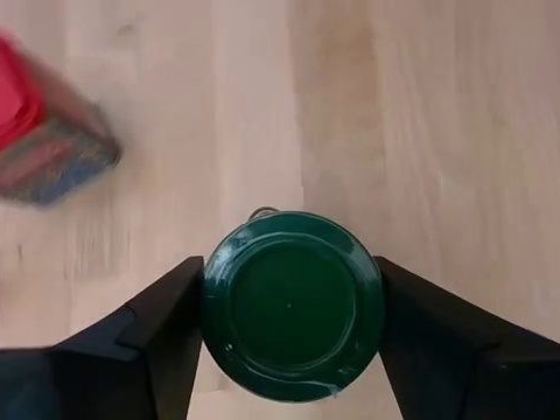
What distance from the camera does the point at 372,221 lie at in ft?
0.701

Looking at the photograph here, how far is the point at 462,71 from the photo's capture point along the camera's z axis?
0.731ft

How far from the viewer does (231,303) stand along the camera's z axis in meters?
0.087

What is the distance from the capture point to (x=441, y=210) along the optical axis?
21.4 cm

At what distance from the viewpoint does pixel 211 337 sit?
8.8 cm

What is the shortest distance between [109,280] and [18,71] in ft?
0.388

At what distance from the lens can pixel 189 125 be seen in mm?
221

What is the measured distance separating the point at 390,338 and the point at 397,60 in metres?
0.181

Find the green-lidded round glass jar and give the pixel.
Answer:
(291,305)

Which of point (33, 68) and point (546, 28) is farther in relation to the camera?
point (546, 28)

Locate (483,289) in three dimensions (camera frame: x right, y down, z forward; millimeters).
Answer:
(108, 43, 209)

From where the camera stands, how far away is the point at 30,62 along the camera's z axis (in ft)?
0.506

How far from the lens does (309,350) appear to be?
86 millimetres

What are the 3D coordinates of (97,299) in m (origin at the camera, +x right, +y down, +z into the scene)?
(-0.106, 0.052, 0.210)

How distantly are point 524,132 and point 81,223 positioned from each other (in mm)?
258

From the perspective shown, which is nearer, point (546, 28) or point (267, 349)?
point (267, 349)

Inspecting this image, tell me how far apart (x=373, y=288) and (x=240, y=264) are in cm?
3.1

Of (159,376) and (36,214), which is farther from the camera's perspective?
(36,214)
